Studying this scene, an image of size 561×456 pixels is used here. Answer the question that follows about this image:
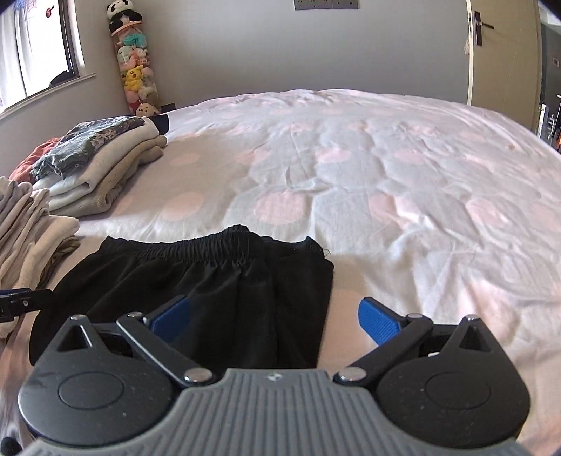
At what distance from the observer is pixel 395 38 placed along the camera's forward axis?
121.7cm

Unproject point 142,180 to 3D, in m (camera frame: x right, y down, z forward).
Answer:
(-0.269, -0.111, 0.473)

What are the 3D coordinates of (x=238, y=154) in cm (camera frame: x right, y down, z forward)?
(-7.3, -16.0, 49.6)

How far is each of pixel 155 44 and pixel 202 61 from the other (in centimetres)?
46.4

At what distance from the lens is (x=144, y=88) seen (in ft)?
5.367

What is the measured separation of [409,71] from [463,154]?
139.1cm

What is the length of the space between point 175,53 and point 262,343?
2.153 meters

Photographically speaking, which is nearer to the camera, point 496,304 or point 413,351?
point 413,351

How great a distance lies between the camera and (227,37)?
56.62 inches

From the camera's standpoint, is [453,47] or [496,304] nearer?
[496,304]

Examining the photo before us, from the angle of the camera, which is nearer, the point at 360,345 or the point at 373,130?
the point at 360,345

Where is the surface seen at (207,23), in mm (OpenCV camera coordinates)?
(-493, -1523, 1374)

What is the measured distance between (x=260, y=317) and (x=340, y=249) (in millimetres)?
127

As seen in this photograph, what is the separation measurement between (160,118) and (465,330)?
0.745 metres

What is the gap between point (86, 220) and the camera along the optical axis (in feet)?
1.290

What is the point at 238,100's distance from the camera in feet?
3.184

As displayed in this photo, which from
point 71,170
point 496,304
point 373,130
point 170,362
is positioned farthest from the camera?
point 373,130

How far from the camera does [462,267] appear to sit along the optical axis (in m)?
0.224

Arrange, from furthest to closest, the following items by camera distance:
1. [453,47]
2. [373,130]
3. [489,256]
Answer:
[453,47] → [373,130] → [489,256]

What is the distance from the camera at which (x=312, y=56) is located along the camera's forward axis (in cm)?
144.9

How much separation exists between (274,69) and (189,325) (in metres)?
1.845

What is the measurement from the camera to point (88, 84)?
1.281m

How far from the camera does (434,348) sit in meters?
0.078
